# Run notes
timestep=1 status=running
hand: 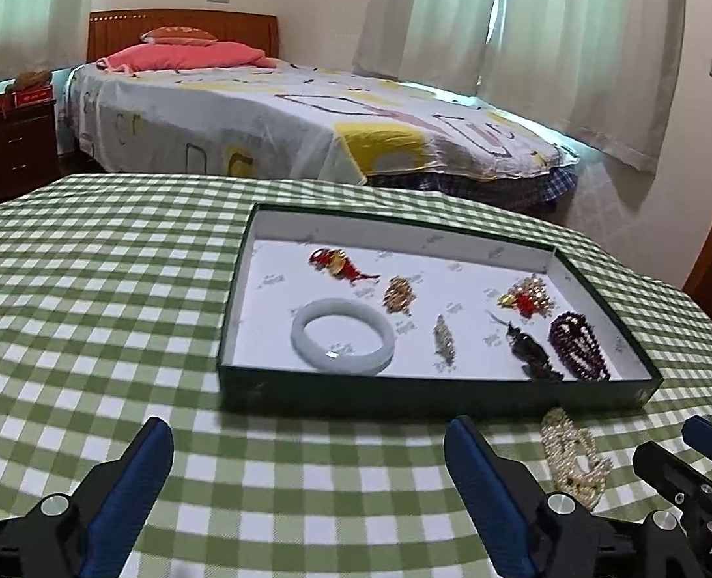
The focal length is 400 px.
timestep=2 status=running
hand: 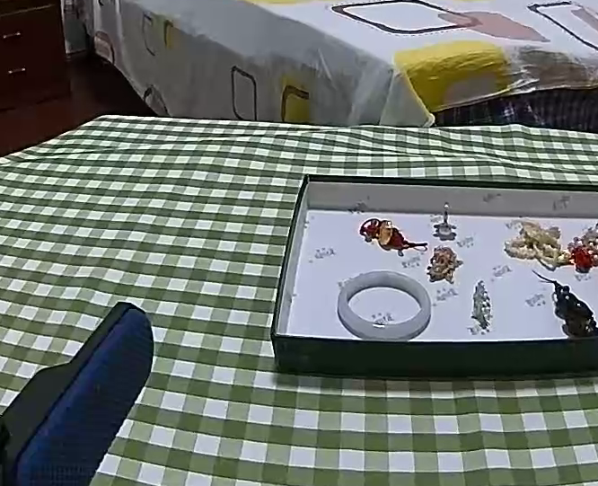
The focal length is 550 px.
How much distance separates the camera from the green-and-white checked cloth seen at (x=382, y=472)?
30.1 cm.
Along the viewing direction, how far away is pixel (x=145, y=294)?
43.2 cm.
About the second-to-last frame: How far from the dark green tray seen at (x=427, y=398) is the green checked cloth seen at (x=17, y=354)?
26.1 cm.
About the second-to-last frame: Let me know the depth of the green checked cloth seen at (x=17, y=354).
19.0 cm.
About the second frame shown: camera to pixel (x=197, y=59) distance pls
117.8 cm.
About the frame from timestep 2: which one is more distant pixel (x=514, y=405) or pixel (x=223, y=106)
Pixel (x=223, y=106).
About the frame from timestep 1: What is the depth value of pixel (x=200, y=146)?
79.6 cm.
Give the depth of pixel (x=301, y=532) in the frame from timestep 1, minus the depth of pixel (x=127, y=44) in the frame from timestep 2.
-145.8 cm.
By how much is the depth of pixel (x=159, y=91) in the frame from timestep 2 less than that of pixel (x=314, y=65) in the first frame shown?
93.1 cm.
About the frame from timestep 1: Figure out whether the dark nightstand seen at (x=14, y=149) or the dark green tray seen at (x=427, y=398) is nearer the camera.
The dark green tray.
